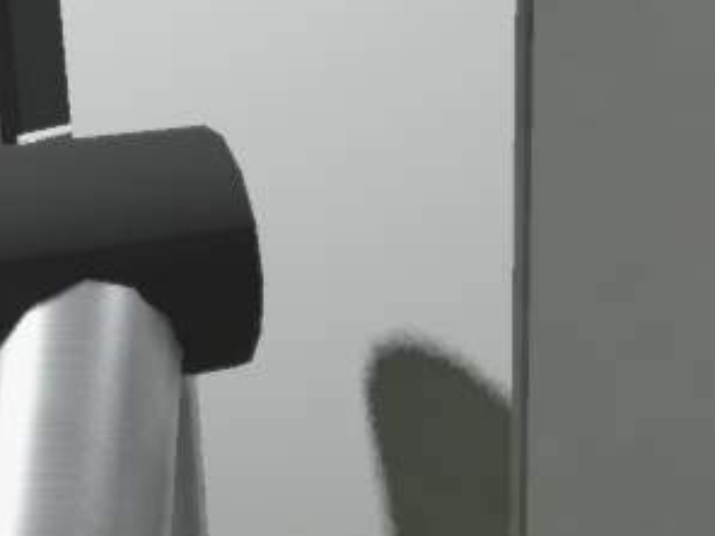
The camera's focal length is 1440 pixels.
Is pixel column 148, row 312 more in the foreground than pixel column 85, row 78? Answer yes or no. yes
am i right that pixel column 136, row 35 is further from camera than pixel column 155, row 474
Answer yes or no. yes
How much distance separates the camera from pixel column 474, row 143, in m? Around 0.52 m.
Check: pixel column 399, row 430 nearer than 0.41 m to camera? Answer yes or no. no
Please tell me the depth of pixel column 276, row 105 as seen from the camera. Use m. Approximately 0.58 m.
